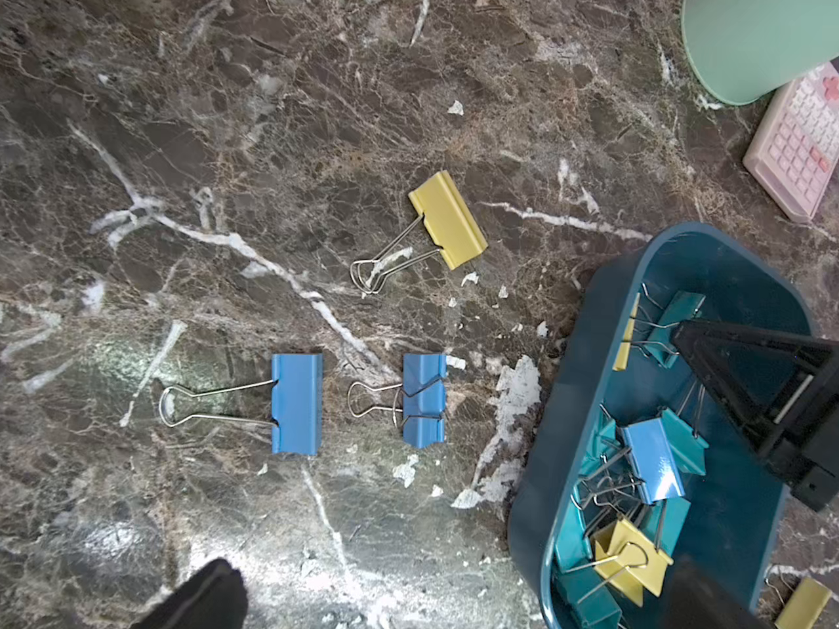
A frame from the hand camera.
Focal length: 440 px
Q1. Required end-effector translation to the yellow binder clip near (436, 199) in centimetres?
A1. 0.8 left, 3.7 up, 20.4 forward

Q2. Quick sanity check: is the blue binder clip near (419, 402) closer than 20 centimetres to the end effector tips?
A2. Yes

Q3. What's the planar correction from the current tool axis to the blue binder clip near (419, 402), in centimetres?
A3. 1.8 left, 5.8 down

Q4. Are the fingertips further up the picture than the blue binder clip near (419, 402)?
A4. No

